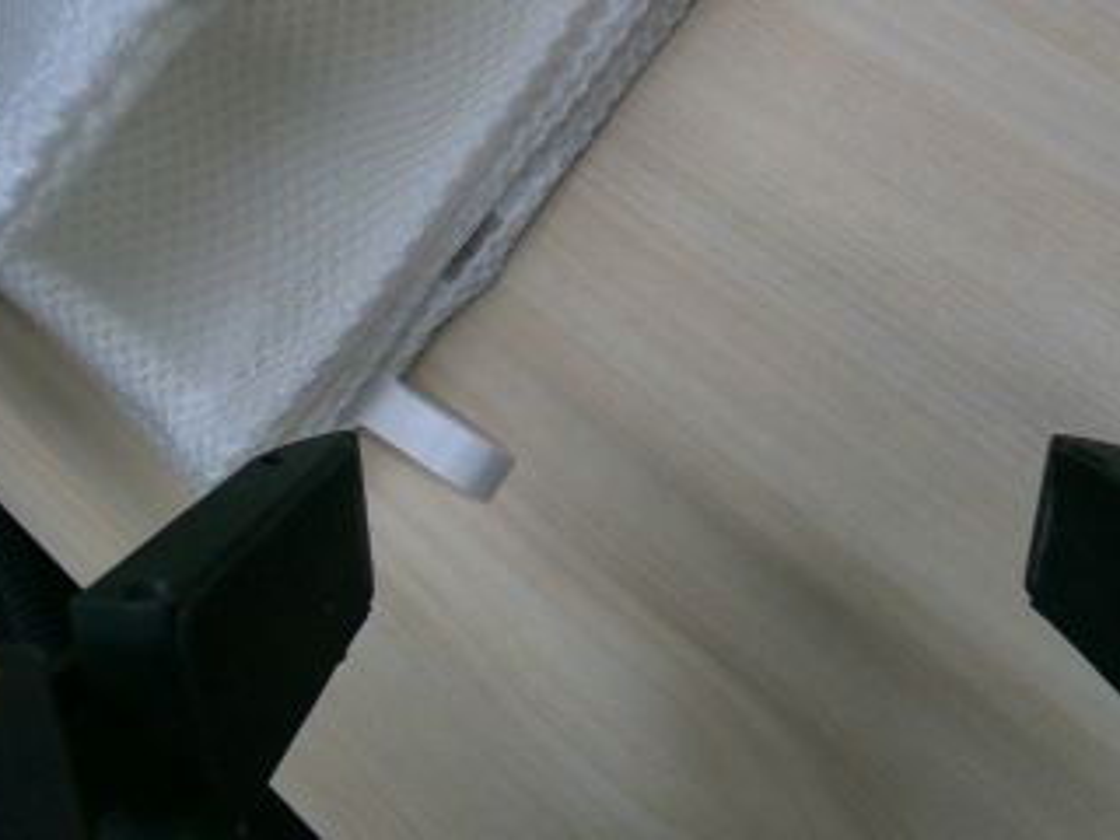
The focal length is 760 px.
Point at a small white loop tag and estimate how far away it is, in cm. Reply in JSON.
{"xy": [435, 449], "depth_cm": 14.9}
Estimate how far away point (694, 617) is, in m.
0.14
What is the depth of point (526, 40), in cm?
15.7
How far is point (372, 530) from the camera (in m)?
0.15
